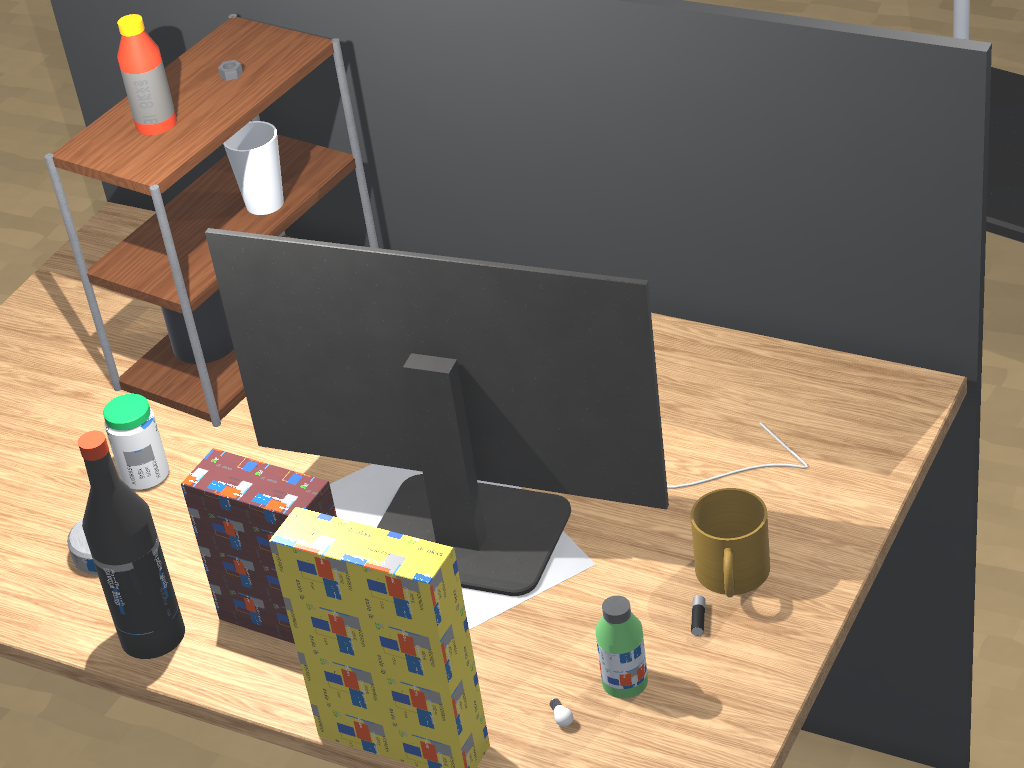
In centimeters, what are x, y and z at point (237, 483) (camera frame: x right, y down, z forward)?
(-30.1, 10.9, 234.4)

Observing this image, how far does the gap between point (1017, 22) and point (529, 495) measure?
8.672 feet

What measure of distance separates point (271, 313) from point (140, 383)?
475mm

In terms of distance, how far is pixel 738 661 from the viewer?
234.6cm

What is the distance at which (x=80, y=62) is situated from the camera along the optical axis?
3067mm

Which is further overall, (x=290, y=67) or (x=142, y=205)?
(x=142, y=205)

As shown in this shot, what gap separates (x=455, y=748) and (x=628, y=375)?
435 millimetres

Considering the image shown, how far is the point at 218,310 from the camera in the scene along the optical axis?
2.82 meters

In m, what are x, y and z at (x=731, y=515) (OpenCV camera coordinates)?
(0.253, 0.151, 2.460)

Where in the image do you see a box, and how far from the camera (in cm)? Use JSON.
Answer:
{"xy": [382, 640], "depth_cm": 216.5}

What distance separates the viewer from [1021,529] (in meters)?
3.54

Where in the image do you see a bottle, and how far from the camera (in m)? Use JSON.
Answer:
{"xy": [128, 558], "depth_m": 2.355}

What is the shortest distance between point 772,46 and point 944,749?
46.29 inches

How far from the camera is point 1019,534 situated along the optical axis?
353.5cm

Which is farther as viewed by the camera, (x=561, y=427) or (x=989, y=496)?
(x=989, y=496)

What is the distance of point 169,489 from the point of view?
2681mm

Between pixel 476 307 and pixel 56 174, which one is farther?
pixel 56 174

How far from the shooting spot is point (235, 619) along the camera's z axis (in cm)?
247.2

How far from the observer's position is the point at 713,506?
8.030ft
